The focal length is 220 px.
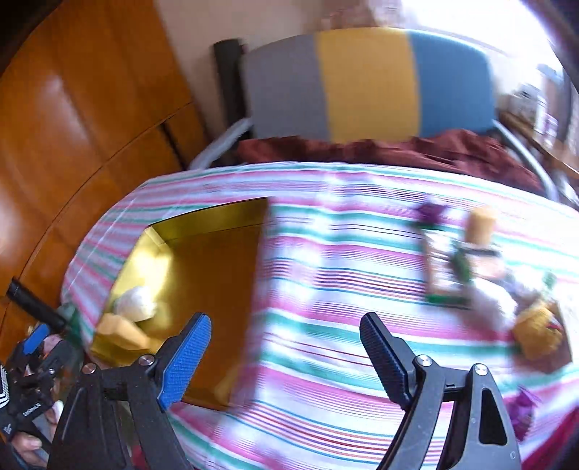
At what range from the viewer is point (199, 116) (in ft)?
3.890

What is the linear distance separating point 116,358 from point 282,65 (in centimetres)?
109.1

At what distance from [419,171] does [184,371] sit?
0.466m

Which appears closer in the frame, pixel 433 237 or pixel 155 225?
pixel 433 237

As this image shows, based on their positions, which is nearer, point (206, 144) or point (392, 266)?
point (392, 266)

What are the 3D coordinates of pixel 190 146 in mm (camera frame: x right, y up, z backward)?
(-579, 651, -1165)

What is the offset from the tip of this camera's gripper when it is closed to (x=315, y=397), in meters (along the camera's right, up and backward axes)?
(0.029, -0.106, -0.054)

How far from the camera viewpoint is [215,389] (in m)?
0.209

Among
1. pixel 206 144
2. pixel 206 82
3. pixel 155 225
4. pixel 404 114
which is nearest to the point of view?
pixel 155 225

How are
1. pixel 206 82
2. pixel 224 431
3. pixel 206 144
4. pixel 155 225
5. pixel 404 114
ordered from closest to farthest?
pixel 224 431 → pixel 155 225 → pixel 404 114 → pixel 206 82 → pixel 206 144

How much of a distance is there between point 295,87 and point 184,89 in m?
0.798

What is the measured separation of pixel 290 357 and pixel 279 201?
0.264m

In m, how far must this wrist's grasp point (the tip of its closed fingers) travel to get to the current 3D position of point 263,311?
0.137

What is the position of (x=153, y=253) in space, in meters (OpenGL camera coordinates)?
(-0.263, -0.003, -0.391)

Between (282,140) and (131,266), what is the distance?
1.644ft

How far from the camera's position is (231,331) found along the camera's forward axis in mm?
255

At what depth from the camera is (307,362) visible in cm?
20.9

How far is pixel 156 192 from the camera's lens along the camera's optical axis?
609mm

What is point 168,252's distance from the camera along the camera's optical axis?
0.387 m

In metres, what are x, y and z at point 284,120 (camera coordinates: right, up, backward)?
(-0.003, 0.589, -0.866)

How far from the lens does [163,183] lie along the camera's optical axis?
639 mm

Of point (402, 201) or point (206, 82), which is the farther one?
point (206, 82)

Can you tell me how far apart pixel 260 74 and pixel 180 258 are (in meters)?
0.890

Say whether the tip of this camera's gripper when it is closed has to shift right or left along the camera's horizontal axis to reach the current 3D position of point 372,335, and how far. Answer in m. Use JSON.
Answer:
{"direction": "right", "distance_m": 0.040}

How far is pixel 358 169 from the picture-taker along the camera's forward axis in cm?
39.8

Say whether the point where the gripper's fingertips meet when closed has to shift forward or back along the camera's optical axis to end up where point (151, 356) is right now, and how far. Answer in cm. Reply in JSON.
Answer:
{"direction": "back", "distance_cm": 6.0}

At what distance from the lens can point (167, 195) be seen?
1.860ft
